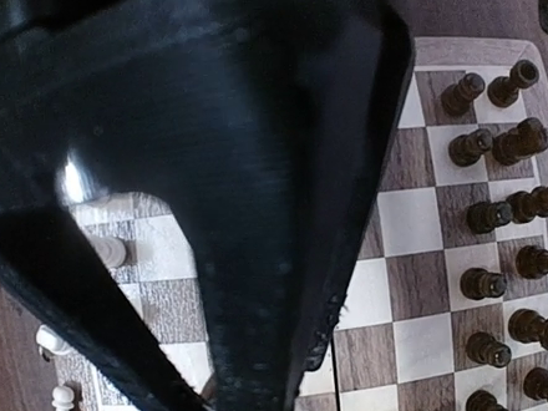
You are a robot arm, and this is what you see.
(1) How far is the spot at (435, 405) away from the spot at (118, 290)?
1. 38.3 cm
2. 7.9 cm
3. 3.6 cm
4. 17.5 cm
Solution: 4
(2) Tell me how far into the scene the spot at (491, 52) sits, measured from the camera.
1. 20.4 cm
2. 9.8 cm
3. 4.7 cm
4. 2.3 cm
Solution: 1
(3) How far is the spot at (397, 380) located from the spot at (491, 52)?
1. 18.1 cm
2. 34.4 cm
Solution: 1
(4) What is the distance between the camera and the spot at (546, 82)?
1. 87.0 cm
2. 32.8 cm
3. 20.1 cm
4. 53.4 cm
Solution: 3
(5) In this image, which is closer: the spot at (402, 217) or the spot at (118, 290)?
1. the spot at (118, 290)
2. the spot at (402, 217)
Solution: 1
